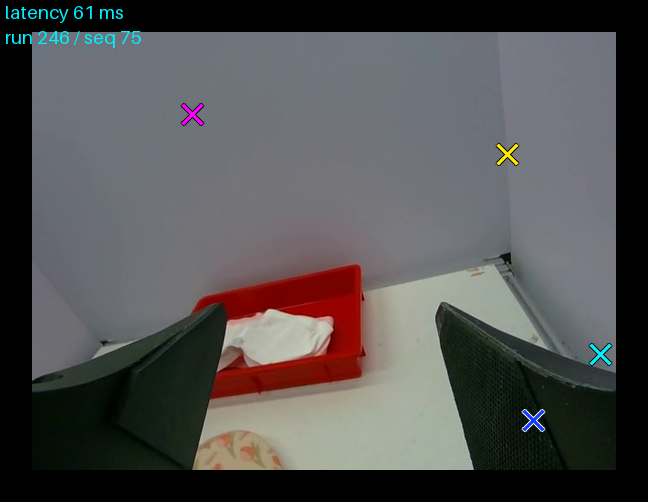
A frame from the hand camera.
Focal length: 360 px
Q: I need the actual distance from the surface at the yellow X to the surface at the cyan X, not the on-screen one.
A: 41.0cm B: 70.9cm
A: A
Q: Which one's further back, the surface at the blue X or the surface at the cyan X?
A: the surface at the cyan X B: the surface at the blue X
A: A
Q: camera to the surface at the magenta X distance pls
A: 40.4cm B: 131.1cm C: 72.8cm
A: C
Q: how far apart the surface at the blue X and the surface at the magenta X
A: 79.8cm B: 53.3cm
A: A
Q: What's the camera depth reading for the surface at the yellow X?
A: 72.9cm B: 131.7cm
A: A
